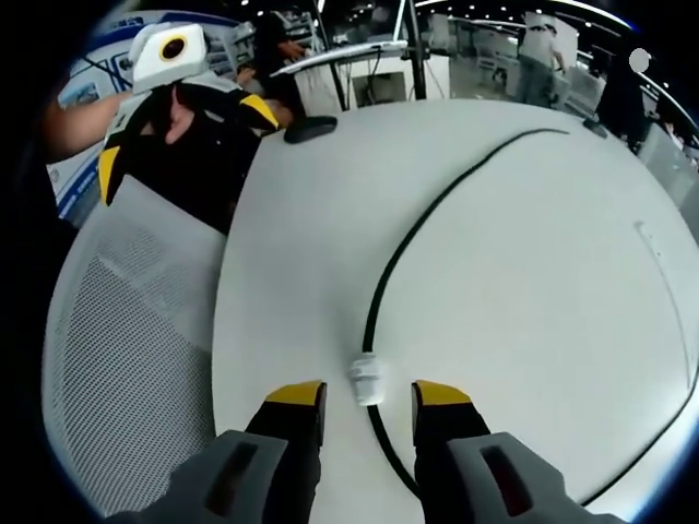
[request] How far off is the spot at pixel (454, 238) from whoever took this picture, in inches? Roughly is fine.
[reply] Roughly 7 inches from the viewpoint.
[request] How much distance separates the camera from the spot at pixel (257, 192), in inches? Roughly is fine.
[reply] It's about 11 inches away.
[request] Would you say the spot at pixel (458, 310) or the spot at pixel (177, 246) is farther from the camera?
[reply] The spot at pixel (177, 246) is further.
